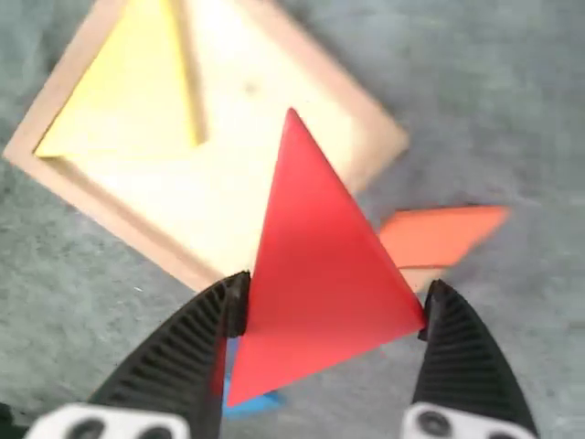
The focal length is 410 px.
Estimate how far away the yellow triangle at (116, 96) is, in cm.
16.2
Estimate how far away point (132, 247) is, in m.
0.208
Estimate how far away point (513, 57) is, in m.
0.166
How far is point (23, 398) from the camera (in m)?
0.255
